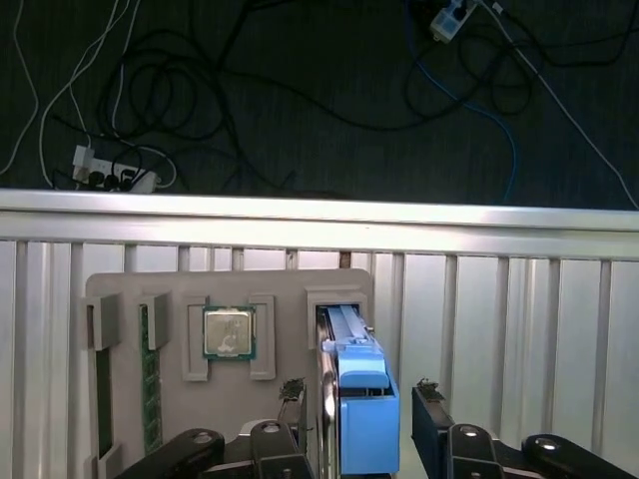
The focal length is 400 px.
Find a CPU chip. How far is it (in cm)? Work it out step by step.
Position in the image: (230, 338)
Endpoints: (229, 307), (229, 357)
Span in the image = 357 - 307 = 50 px
Physical span ≈ 3.5 cm
Depth = focal length × physical span / span in the image = 400 × 3.5 / 50 = 28.0 cm
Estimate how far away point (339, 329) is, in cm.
18.0
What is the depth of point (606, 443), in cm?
30.1
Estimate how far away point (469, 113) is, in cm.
112.5
